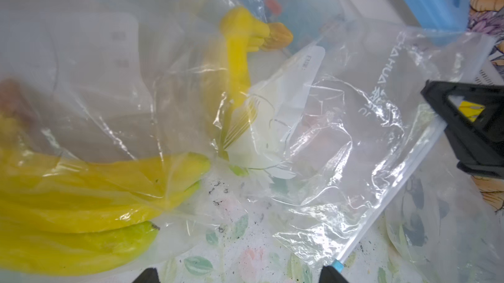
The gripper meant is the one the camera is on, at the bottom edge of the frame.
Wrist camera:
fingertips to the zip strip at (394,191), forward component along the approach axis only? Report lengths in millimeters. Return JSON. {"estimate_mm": 104}
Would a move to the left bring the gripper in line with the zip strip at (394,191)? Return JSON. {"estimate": false}
